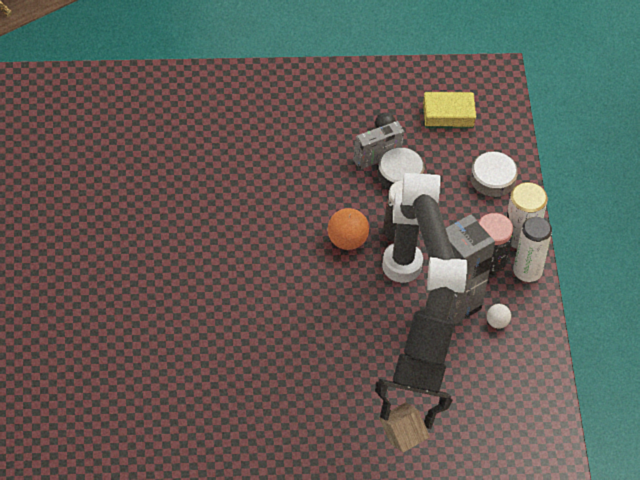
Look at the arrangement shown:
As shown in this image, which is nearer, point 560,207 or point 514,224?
point 514,224

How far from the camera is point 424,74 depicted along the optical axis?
185.37 inches

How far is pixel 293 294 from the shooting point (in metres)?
4.386

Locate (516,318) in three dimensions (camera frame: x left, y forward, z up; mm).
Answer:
(-350, 4386, -140)

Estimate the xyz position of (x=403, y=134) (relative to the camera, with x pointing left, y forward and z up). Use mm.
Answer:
(-154, 4539, 194)

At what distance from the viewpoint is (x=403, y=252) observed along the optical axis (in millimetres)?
4364

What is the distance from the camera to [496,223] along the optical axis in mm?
4382

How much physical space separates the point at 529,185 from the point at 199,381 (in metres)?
0.692

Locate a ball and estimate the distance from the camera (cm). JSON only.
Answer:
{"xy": [498, 316], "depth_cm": 433.9}

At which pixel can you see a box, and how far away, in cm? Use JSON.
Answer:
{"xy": [377, 144], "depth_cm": 452.4}

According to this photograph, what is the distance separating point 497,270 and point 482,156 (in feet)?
0.795

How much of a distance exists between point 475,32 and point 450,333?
6.242ft

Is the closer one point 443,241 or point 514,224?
point 443,241

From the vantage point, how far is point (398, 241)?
4347mm

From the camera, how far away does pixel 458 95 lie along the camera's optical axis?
4.636m

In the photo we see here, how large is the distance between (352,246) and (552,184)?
1.210 metres

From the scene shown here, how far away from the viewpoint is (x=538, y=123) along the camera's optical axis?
5629mm

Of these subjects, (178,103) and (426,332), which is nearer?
(426,332)

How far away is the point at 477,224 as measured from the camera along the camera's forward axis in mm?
4242
